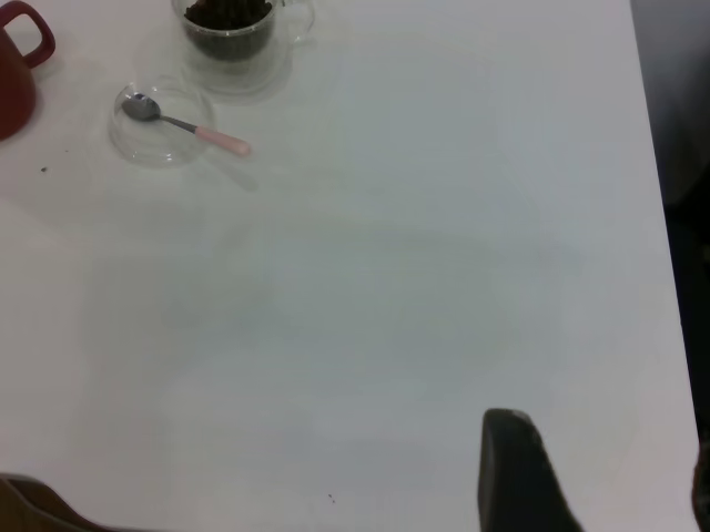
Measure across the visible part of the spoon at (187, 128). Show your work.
Actual span ≈ 11.3 cm
Opposite edges: (126, 101), (245, 155)
Span in the image = √((245 − 126)² + (155 − 101)²) = 131 px
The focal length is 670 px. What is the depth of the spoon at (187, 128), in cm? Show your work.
Depth = focal length × actual span ÷ span in the image = 670 × 11.3 ÷ 131 = 57.8 cm
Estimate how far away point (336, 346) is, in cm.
49.1
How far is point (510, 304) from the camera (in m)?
0.516
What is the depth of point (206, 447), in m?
0.452
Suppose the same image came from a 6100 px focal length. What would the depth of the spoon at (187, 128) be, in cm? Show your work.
Depth = focal length × actual span ÷ span in the image = 6100 × 11.3 ÷ 131 = 526.2 cm
